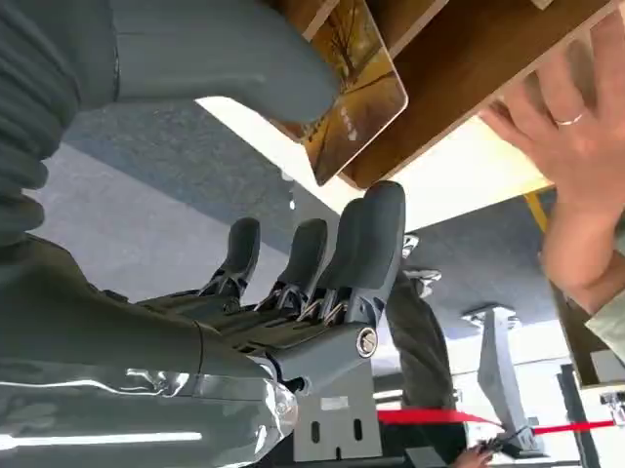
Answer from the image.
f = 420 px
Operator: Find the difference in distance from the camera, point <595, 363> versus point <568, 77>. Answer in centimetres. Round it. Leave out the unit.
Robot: 167
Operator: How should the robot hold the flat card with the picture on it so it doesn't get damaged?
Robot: Gently, by its edges
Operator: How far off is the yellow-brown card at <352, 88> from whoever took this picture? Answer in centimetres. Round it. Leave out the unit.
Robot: 15
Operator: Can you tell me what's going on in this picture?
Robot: A dark grey robot hand is beside a wooden shelf unit holding a flat picture card, with a person's hand resting nearby and other people's legs in the background.
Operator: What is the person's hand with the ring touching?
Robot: The hand is resting on the wooden shelf unit.
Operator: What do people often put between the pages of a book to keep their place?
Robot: A bookmark
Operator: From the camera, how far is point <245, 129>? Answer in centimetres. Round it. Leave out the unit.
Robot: 34
